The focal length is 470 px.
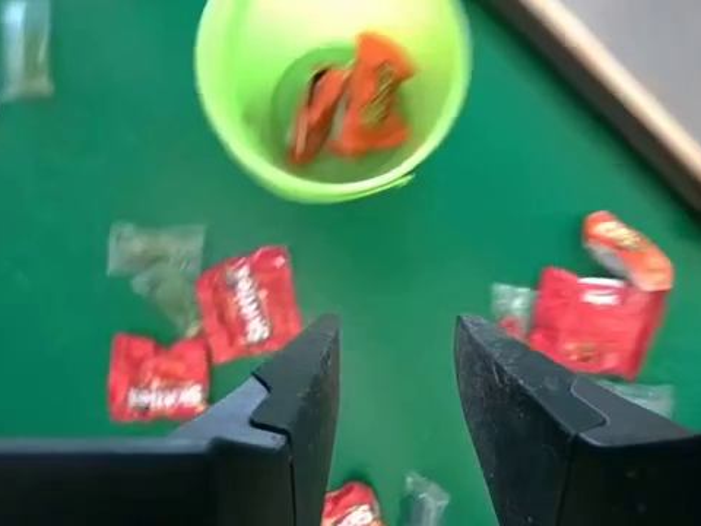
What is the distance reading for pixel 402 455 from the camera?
1.254ft

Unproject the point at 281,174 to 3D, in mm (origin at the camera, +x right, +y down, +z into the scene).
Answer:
(-38, -49, 266)

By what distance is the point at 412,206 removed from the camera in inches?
14.77

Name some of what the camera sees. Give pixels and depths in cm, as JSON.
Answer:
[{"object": "lime basket", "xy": [333, 88], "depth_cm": 34.0}]

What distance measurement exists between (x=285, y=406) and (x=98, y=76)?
0.399 metres

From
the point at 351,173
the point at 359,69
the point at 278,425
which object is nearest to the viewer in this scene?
the point at 278,425

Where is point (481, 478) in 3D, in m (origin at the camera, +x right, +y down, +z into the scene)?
(0.106, 0.174, 0.382)

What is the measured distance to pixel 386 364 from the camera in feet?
1.246

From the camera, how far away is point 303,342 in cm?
8.9

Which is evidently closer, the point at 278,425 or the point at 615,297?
the point at 278,425

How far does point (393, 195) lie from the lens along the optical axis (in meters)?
0.375

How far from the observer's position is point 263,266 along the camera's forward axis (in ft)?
1.221

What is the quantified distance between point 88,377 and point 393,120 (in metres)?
0.312

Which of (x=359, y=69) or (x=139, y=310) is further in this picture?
(x=139, y=310)

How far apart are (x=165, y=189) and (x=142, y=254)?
0.055 m

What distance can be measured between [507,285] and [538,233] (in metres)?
0.048

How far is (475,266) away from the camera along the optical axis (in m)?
0.376

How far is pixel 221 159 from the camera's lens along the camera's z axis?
14.81 inches
